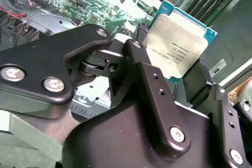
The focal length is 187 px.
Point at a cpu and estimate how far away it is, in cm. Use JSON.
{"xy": [182, 35], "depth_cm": 12.3}
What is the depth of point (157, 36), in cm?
12.4
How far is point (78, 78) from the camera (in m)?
0.094
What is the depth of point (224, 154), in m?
0.066
